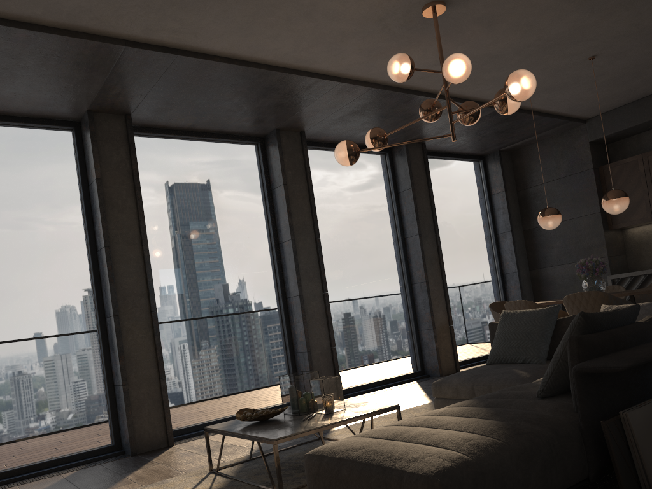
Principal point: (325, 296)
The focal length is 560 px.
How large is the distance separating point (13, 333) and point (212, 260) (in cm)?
192

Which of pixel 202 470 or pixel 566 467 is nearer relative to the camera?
pixel 566 467

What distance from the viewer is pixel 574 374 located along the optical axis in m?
2.39

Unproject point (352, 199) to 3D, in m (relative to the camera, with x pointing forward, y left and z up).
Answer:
(6.91, -0.32, 1.18)

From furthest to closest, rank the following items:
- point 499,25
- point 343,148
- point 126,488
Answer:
point 499,25 > point 343,148 > point 126,488

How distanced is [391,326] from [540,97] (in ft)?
10.3

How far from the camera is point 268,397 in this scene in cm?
592

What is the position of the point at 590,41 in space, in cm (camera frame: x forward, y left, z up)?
(507, -238, 230)

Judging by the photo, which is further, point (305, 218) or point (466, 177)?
point (466, 177)

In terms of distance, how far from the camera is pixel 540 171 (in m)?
8.10

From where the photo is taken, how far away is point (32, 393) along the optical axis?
15.3 ft

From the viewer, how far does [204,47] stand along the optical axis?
166 inches

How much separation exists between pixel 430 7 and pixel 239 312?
331 centimetres

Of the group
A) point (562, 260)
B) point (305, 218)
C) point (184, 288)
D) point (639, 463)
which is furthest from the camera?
point (562, 260)

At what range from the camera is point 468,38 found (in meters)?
4.68

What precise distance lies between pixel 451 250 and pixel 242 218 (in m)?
3.23

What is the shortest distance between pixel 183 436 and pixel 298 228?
2.43m

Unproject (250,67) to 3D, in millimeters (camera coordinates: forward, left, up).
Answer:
(4533, 608, 1840)

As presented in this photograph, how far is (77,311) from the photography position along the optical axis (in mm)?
4925

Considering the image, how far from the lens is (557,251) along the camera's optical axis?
26.3 feet

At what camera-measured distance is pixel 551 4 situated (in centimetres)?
430

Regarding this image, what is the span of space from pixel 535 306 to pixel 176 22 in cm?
383

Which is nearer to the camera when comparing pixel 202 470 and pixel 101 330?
pixel 202 470
